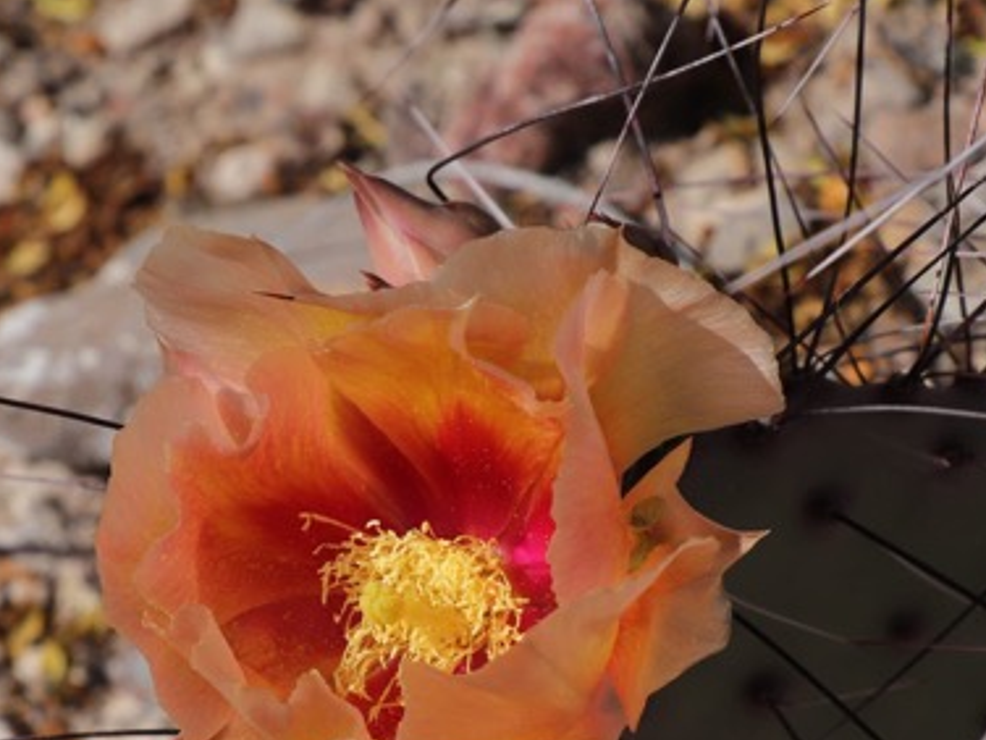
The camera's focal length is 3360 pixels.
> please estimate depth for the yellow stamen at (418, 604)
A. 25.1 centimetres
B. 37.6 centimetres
B
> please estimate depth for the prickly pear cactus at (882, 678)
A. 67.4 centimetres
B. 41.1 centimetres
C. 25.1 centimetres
B
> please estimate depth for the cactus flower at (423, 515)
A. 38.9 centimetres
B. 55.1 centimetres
A
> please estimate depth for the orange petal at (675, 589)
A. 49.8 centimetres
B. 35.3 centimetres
B
